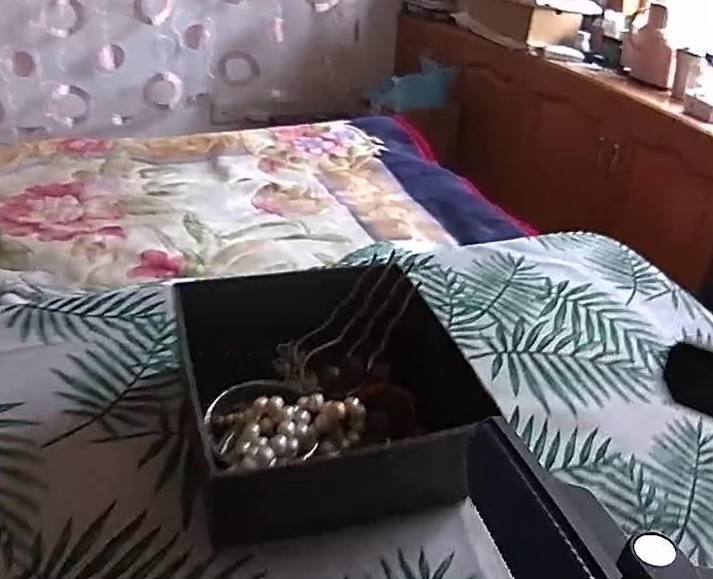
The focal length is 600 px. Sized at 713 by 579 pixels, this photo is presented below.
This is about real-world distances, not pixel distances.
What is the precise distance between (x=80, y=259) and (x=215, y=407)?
710mm

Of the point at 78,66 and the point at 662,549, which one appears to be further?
the point at 78,66

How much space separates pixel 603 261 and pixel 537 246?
0.212ft

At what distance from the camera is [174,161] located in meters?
1.278

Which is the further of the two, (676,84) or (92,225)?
(676,84)

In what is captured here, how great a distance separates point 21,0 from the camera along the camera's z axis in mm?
1552

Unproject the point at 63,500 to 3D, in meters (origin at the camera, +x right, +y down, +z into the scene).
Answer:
(-0.130, 0.100, 0.238)

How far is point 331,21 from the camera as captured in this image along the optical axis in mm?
2074

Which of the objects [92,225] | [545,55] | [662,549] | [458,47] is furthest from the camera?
[458,47]

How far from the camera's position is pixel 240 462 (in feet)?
0.847

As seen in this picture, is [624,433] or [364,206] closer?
[624,433]

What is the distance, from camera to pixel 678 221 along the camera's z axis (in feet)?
4.349

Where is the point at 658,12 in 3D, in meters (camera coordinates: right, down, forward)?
(0.909, -0.755, 1.430)

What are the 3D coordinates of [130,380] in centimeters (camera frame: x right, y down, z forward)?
(-12.4, 5.2, 31.2)

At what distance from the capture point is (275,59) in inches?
81.25

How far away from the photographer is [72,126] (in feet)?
6.122

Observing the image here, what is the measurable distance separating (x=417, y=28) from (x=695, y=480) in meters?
2.117

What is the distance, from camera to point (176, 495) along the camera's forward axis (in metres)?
0.255

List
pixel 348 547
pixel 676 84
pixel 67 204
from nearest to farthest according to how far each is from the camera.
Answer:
1. pixel 348 547
2. pixel 67 204
3. pixel 676 84

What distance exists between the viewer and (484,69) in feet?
6.065

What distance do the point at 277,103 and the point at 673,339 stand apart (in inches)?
77.26

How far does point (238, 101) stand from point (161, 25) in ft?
1.342

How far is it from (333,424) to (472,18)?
1.930 meters
